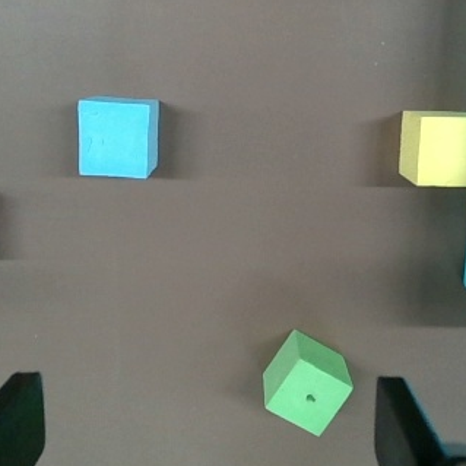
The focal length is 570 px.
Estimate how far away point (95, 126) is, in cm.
47.1
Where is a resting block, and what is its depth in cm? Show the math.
Position in the image: (308, 382)
Endpoints: (283, 418), (329, 349)
Apparent span = √((329 − 283)² + (418 − 349)²) = 83 px
Actual span ≈ 8.1 cm
Distance from the camera = focal length × actual span / apparent span = 570 × 8.1 / 83 = 55.6 cm
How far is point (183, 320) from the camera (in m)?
0.575
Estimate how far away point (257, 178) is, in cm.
54.5
